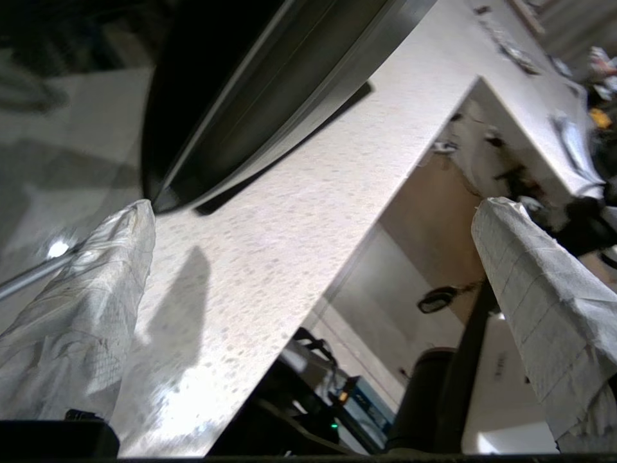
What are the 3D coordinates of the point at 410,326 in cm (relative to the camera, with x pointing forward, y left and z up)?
(165.8, -39.4, -37.5)

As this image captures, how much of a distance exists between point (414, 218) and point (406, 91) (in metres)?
1.43

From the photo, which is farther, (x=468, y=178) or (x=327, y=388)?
(x=468, y=178)

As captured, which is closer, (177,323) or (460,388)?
(177,323)

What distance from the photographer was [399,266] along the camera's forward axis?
1754 mm

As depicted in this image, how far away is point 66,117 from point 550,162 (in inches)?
32.19

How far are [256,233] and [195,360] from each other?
0.349 ft

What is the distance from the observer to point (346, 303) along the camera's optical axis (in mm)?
1488

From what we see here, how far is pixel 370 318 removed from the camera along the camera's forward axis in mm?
1537

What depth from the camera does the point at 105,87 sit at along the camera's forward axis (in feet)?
0.91

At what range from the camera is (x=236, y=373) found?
25.3 cm

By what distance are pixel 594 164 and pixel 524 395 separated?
0.72m

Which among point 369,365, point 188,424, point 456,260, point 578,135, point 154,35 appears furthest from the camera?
point 456,260

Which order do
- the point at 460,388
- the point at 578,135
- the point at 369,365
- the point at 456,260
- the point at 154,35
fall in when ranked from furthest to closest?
the point at 456,260, the point at 369,365, the point at 578,135, the point at 460,388, the point at 154,35

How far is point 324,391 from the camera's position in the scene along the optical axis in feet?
3.32

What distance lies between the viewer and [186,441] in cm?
21.7

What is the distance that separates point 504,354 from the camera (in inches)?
18.62

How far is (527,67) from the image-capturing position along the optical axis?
0.97m

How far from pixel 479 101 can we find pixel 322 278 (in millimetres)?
618

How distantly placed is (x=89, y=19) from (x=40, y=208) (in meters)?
0.16

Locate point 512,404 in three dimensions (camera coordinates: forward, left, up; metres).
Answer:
(0.410, -0.195, -0.167)

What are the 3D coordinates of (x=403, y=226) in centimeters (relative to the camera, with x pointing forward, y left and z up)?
(187.1, -41.4, 2.0)

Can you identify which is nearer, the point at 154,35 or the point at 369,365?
the point at 154,35
